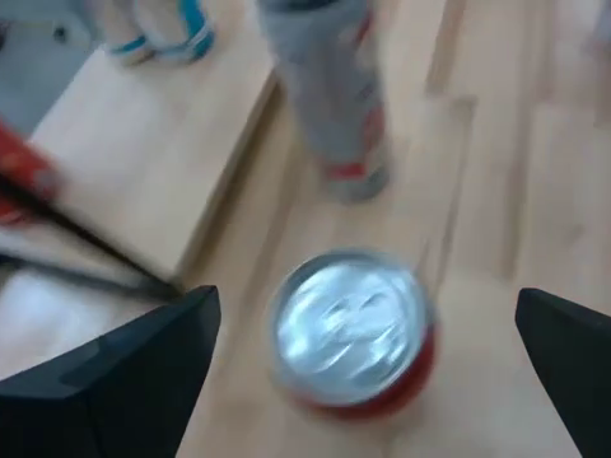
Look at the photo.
Does the direction the gripper faces take it within 0.4 in of the can at 355,326? (yes/no) -> No
What lateral correction lines the TCP up with the blue canned beverage at 173,23? -> 5.4 in left
fingertips to the can at 355,326, forward component along the gripper's axis only? -> 1.0 in
How much does the wrist need to advance for the fingertips to be even with the blue canned beverage at 173,23? -> 10.6 in
Check the wrist cam and decide if the hand goes up or down to aim at the blue canned beverage at 173,23. -> Up
